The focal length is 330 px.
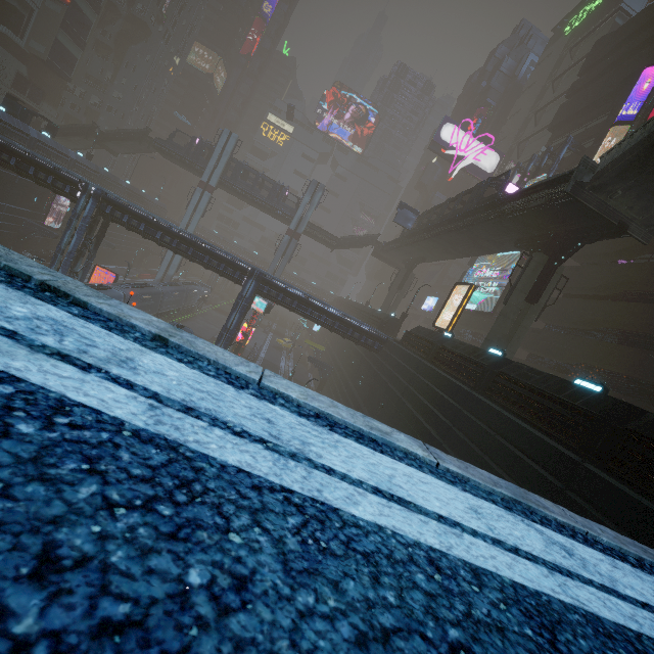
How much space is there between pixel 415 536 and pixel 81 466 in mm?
1094

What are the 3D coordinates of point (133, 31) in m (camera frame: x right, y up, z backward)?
(-37.31, 57.00, -63.00)

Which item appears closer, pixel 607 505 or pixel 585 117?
pixel 607 505

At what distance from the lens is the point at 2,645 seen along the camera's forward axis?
45cm

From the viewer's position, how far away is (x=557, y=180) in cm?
1761

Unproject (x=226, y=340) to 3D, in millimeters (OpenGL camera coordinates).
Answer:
(-8484, -1163, -27562)

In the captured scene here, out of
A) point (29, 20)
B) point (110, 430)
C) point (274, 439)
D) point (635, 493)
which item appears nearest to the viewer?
point (110, 430)

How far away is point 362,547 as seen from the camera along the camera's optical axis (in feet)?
3.29

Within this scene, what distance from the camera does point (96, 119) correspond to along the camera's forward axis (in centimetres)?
6806

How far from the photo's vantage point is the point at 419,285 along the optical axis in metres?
70.8

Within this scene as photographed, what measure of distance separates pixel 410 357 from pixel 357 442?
22.0 m

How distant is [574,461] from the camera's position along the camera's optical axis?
9664 mm

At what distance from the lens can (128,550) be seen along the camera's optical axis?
2.15 ft

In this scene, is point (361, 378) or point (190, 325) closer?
point (361, 378)

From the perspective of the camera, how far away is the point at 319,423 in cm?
186

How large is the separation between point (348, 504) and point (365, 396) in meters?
27.7

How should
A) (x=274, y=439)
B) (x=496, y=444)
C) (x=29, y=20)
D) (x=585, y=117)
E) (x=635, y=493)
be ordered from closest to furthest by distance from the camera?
1. (x=274, y=439)
2. (x=635, y=493)
3. (x=496, y=444)
4. (x=585, y=117)
5. (x=29, y=20)

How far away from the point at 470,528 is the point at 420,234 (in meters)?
38.9

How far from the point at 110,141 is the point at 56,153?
12.0m

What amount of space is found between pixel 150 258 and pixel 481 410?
74.6 m

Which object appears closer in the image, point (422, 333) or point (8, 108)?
point (422, 333)

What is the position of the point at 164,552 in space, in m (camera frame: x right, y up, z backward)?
(-0.34, -0.47, -0.69)

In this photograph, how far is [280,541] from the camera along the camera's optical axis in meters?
0.87
